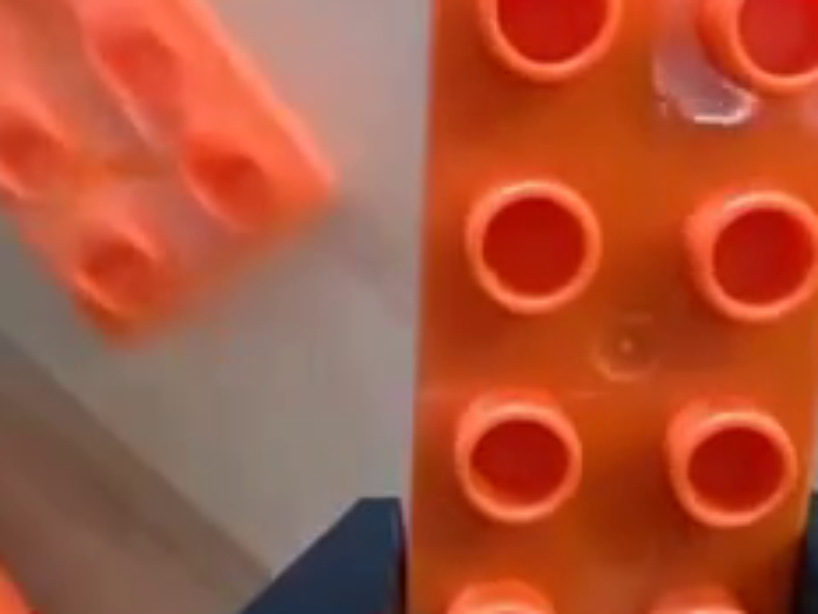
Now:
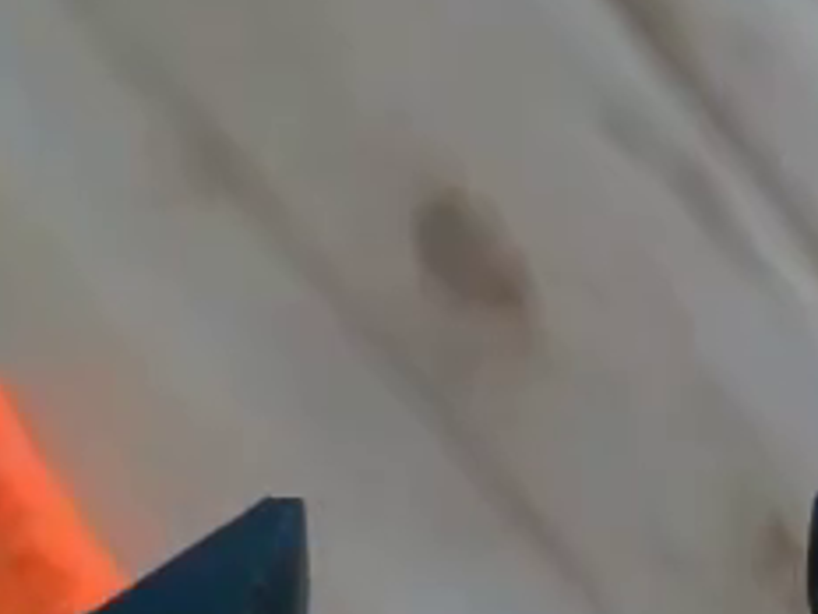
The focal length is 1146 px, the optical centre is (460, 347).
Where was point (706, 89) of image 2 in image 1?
out of view
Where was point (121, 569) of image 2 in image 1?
[309, 103]
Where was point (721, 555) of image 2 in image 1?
out of view
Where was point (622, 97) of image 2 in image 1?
out of view
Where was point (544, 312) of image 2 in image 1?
out of view
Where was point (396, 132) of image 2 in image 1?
out of view
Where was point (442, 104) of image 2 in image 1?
out of view
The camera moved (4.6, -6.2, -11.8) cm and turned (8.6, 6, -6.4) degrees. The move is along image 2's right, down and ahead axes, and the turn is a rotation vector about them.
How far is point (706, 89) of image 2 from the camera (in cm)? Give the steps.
Same point in image 1: out of view, so can't triangulate
Depth ≈ 27.2 cm
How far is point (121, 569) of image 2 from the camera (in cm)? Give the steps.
Same point in image 1: (309, 103)
Lens distortion: small
Corrected for the turn = (309, 103) rotated by (-8.6, -6, 6.4) degrees = (208, 254)
Shift in y = 254 - 569 = -315 px
Pixels from centre = 254 - 347 = -93 px
Depth = (focal length * move down - pixels from centre * move ahead) / shift = (1146 * (-6.2) - (-93) * (-11.8)) / (-315) = (-7105.2 - 1097.4) / (-315) = -8202.6 / (-315) = 26.0 cm
